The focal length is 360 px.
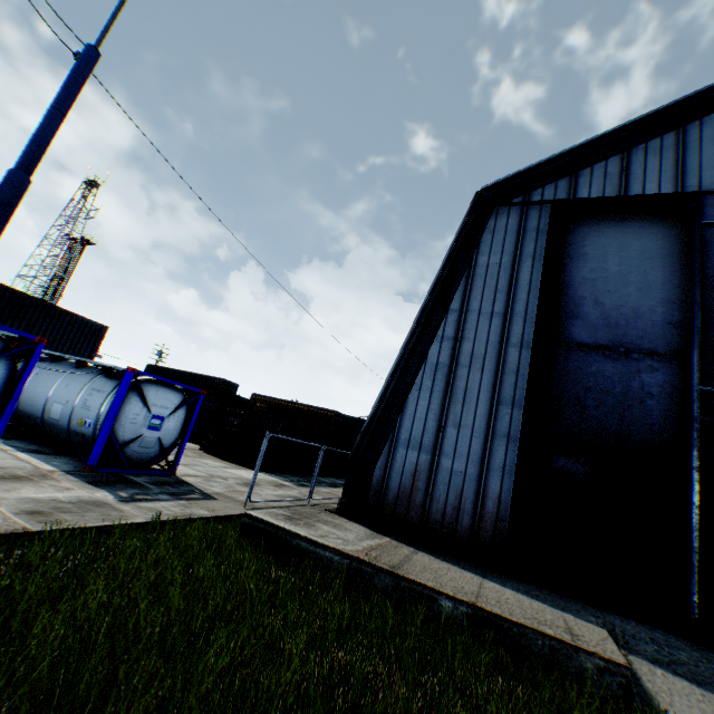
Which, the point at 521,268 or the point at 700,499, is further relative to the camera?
the point at 521,268

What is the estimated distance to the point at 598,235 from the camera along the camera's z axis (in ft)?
35.3

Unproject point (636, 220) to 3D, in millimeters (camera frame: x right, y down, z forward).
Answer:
(8207, -4014, 10484)

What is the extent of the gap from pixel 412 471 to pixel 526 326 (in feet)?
17.2

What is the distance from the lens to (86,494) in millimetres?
7727

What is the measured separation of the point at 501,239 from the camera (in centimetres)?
1136

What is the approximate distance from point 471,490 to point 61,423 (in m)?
12.4

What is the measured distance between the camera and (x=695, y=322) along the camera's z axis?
8.55 metres

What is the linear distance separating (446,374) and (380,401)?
2.11m

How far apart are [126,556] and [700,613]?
10.3m

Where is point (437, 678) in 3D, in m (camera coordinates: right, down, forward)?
(0.93, 3.71, 4.11)

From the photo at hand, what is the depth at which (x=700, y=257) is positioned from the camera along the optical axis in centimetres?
900

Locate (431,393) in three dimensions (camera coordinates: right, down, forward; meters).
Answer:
(2.20, 1.07, 10.58)

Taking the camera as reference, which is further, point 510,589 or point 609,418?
point 609,418

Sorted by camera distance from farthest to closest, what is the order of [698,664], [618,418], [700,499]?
[618,418]
[700,499]
[698,664]

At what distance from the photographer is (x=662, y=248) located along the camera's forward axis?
9984mm

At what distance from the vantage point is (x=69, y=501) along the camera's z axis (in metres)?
7.05

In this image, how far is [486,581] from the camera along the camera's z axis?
23.5ft

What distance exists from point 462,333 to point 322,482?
1491 centimetres

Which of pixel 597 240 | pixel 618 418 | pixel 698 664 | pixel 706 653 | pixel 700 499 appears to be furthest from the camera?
pixel 597 240

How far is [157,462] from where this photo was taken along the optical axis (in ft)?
39.3

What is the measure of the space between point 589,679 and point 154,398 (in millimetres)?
11992

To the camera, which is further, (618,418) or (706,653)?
(618,418)
